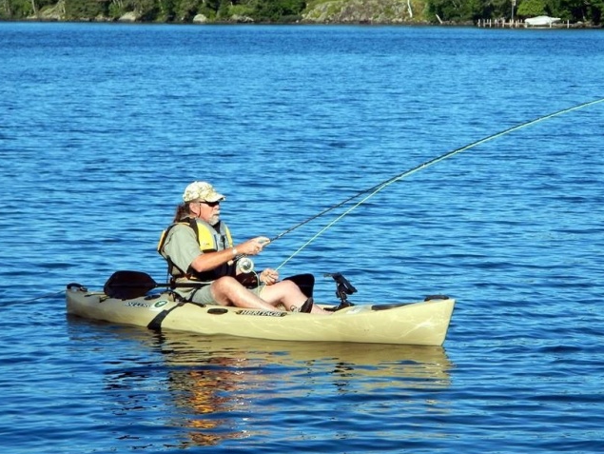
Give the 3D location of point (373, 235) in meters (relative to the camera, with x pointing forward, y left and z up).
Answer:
(19.83, -1.08, -0.13)

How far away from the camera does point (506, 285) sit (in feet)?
52.8

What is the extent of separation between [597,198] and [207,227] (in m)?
12.7

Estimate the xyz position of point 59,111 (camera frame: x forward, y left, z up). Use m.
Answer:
(44.15, 8.19, 3.89)

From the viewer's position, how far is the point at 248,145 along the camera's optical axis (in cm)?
3344

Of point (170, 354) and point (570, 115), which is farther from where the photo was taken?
point (570, 115)

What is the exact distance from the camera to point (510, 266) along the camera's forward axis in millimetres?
17192

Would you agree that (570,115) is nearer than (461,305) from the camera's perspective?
No

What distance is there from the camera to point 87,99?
165 feet

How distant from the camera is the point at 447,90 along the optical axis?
181 ft

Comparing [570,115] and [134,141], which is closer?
[134,141]

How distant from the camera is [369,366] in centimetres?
1211

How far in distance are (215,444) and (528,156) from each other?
21672mm

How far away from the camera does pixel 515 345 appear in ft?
42.7

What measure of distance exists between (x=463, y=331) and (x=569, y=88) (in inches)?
1756

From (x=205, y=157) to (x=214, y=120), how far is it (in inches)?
401

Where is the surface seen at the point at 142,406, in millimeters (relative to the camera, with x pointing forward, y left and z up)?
(10883, 1332, -1498)

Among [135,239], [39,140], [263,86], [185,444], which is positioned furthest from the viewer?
[263,86]

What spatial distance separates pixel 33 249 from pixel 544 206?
9.16 meters

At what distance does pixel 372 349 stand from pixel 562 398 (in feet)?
7.14

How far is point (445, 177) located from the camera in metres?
26.7

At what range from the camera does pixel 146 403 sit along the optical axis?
1099 centimetres

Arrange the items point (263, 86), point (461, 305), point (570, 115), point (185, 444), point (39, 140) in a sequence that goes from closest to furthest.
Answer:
point (185, 444), point (461, 305), point (39, 140), point (570, 115), point (263, 86)
